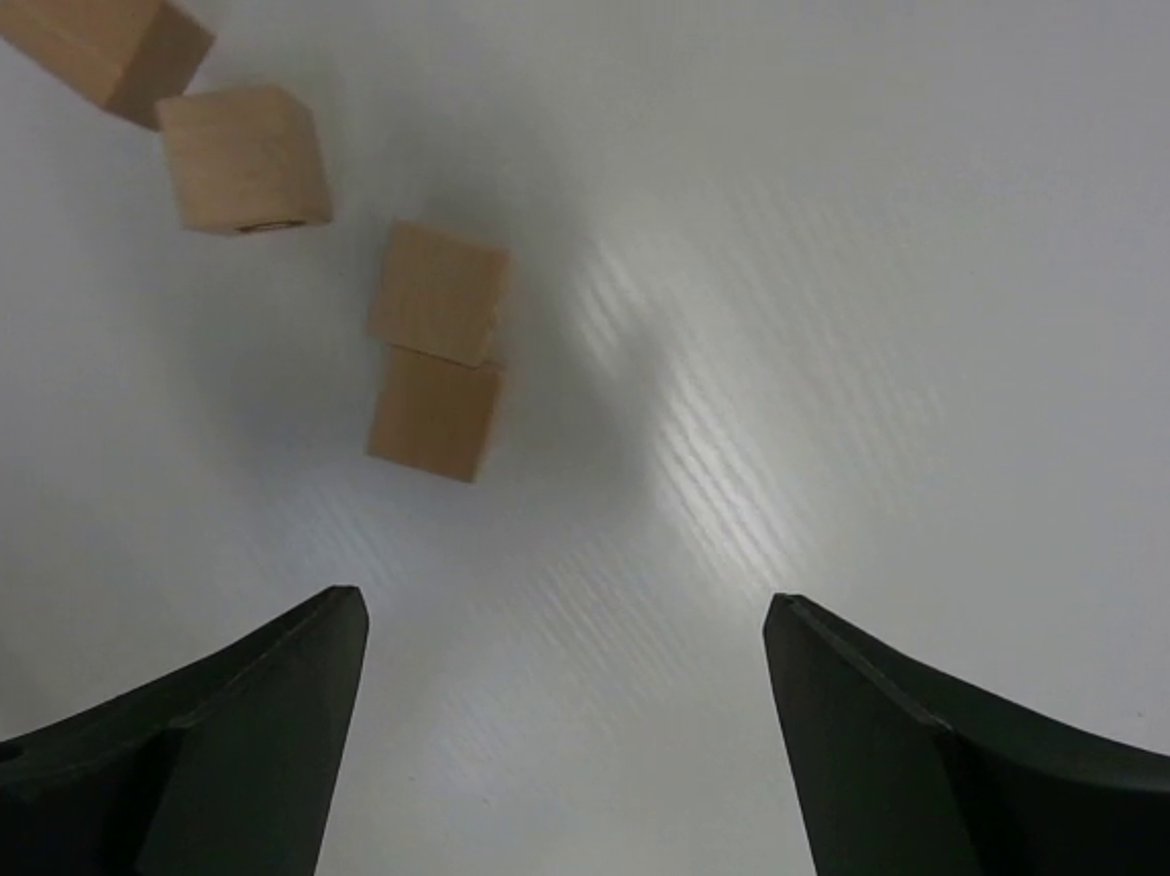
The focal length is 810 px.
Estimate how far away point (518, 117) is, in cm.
21.5
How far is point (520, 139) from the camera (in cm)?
21.7
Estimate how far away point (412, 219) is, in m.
0.221
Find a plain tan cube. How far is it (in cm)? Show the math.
Position in the image: (243, 153)
Edge pixels: (169, 171), (318, 150)
Span in pixels = sqrt((318 - 169)^2 + (171 - 150)^2) = 150 px
True span ≈ 3.6 cm
Distance from the camera = focal length * true span / span in pixels = 810 * 3.6 / 150 = 19.4 cm
